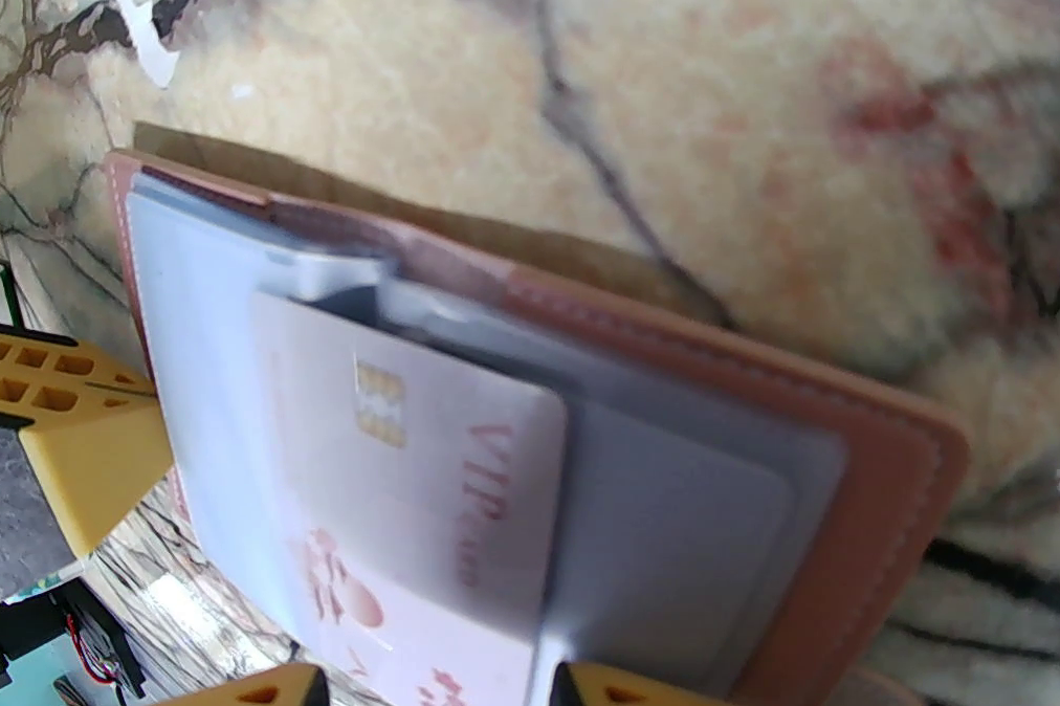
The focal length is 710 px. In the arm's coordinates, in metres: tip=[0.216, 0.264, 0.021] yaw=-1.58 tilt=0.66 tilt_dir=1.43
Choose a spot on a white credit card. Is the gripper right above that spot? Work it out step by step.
White credit card: at (429, 483)
Where the gripper would land: (499, 604)
Error right in the picture ~ -0.012 m
Error up in the picture ~ 0.018 m
Picture right, in the arm's axes = (cos(yaw), sin(yaw)) = (cos(-1.58), sin(-1.58)) = (-0.009, -1.000)
Picture up, in the arm's axes = (-sin(yaw), cos(yaw)) = (1.000, -0.009)
Move = error right * picture right + error up * picture up = -0.012 * (-0.009, -1.000) + 0.018 * (1.000, -0.009) = (0.018, 0.012) m
New position = tip + move = (0.216, 0.264) + (0.018, 0.012) = (0.234, 0.276) m
Distance to move = sqrt(0.018**2 + 0.012**2) = 0.022 m
Lined up (within 0.02 m)? 0.022 >= 0.02, so no
